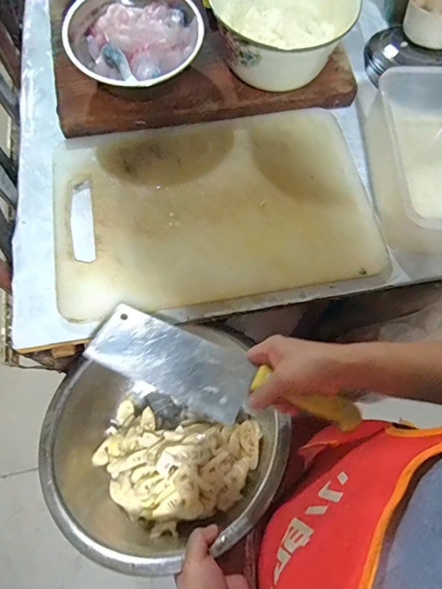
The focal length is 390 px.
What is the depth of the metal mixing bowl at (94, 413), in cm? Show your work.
Edge pixels: (39, 437), (273, 499)
Actual span ≈ 31.2 cm
Span in the image = √((273 - 39)² + (499 - 437)²) = 242 px
Distance = focal length × actual span / span in the image = 390 × 31.2 / 242 = 50.3 cm
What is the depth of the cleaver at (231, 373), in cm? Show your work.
Edge pixels: (104, 319), (355, 428)
Actual span ≈ 28.8 cm
Span in the image = √((355 - 104)² + (428 - 319)²) = 274 px
Distance = focal length × actual span / span in the image = 390 × 28.8 / 274 = 41.0 cm
